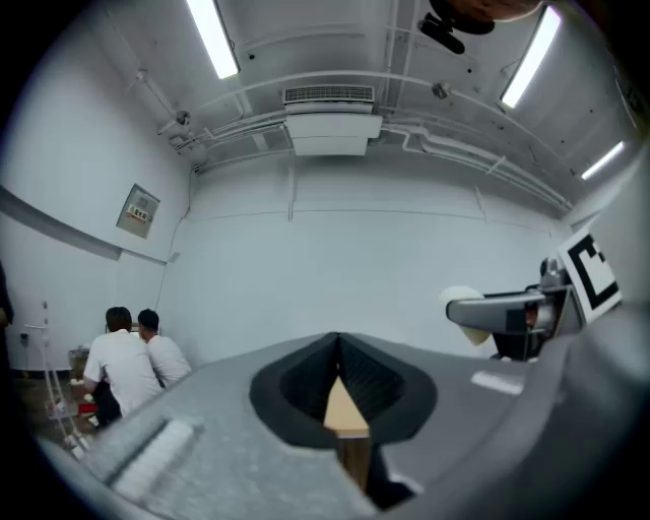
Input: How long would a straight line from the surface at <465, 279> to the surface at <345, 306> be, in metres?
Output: 1.352 metres
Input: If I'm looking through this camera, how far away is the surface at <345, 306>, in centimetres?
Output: 134.6 centimetres
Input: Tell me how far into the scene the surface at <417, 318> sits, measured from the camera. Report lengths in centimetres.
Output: 128.4 centimetres
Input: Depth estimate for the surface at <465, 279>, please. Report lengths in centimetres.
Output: 134.5 centimetres
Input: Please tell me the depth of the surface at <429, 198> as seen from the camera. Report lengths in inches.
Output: 62.9 inches
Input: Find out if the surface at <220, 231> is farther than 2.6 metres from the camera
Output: No
